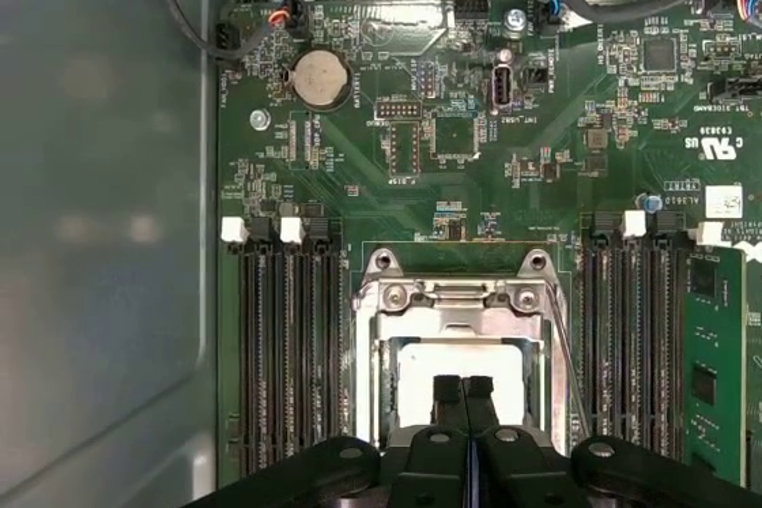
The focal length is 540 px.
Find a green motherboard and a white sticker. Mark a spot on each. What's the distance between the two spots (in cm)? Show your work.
Green motherboard: at (678, 154), depth ≈ 19.3 cm
White sticker: at (724, 199), depth ≈ 19.2 cm
Gap across the image ≈ 2.3 cm
Depth gap = 19.3 − 19.2 = 0.1 cm
Total distance = √(gap across the image² + depth gap²) = √(2.3² + 0.1²) = 2.3 cm
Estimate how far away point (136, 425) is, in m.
0.155
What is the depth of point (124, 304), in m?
0.149
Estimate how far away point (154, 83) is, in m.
0.165
